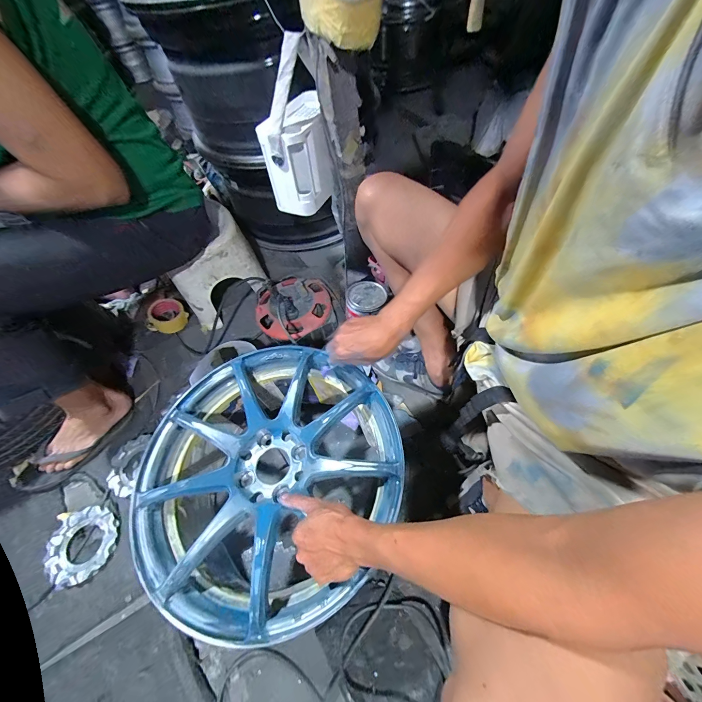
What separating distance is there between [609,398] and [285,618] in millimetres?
444

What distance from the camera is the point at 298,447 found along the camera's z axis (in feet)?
1.76

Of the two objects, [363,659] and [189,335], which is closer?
[363,659]

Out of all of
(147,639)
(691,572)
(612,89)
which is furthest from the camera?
(147,639)

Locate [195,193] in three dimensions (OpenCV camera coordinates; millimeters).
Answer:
(-329, -334, 650)

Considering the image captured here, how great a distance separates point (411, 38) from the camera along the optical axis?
46.04 inches

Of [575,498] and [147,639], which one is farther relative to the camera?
[147,639]

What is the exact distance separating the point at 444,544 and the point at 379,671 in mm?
418

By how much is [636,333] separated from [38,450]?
3.535 ft

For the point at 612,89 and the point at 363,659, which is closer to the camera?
the point at 612,89

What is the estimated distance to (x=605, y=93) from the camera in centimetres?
17.8

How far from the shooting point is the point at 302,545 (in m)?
0.40

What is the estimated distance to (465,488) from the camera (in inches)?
21.93

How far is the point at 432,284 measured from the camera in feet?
1.40

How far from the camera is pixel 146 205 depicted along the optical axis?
1.884 ft

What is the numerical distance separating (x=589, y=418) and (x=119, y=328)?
1061 mm

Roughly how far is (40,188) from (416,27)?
1.40 meters

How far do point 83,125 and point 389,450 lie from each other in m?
0.68

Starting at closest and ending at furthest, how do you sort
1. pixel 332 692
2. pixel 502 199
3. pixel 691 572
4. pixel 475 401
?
pixel 691 572 < pixel 502 199 < pixel 475 401 < pixel 332 692

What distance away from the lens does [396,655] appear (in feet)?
1.64

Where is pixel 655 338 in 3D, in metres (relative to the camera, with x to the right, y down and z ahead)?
(0.176, -0.007, 0.177)

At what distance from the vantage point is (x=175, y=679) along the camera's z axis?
512mm

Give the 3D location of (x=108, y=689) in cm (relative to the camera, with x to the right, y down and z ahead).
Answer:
(-40.9, 57.2, 51.7)
